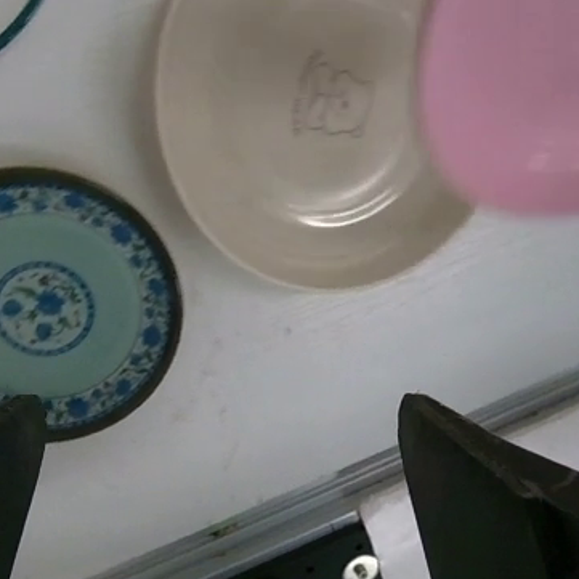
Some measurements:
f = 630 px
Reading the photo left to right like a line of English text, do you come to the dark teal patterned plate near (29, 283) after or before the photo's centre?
before
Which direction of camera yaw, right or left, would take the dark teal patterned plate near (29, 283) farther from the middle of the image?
right
